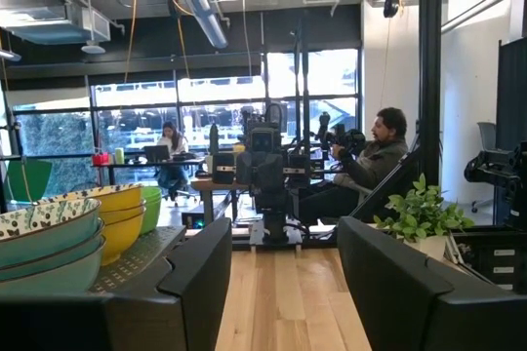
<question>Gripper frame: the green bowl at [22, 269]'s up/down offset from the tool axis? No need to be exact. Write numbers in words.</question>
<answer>seven centimetres down</answer>
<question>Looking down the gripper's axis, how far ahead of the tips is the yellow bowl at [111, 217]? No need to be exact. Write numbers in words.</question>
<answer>twenty centimetres</answer>
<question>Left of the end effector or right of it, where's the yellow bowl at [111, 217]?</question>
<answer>left</answer>
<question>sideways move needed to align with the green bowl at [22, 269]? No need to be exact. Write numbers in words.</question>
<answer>sixteen centimetres left</answer>
